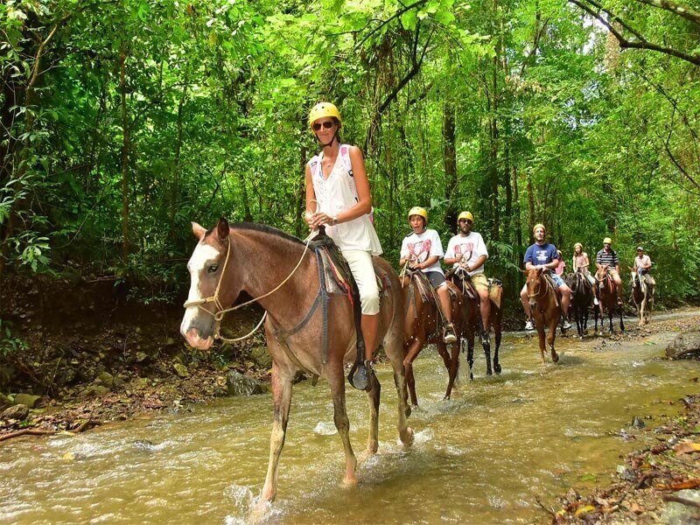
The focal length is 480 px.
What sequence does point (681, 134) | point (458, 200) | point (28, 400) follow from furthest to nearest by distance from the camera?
point (458, 200) → point (681, 134) → point (28, 400)

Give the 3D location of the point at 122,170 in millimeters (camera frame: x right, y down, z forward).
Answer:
(-4258, -1724, 8930)

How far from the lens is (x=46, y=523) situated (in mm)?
3670

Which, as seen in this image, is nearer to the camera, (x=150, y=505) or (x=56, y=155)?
(x=150, y=505)

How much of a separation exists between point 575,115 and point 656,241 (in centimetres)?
1252

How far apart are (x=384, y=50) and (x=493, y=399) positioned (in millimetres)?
6595

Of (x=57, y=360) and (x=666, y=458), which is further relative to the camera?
(x=57, y=360)

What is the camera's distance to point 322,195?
14.7 ft

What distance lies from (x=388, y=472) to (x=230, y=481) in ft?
4.79

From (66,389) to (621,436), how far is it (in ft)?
25.1

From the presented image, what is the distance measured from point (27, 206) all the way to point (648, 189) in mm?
17818

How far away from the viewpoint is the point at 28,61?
7.16 metres

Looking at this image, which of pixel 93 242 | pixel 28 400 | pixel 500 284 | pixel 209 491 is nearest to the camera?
pixel 209 491

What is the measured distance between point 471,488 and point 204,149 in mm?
8206

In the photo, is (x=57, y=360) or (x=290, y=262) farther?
(x=57, y=360)

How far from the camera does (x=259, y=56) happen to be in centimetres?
905

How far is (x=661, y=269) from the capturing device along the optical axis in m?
27.8

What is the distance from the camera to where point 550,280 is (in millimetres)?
10969

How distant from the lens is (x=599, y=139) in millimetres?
16656

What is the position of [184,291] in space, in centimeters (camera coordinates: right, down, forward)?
(-357, 63, 1030)

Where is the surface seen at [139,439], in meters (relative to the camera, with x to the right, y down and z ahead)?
(-2.57, 2.16, 5.84)

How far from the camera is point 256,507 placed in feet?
12.0

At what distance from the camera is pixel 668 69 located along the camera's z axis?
12227mm
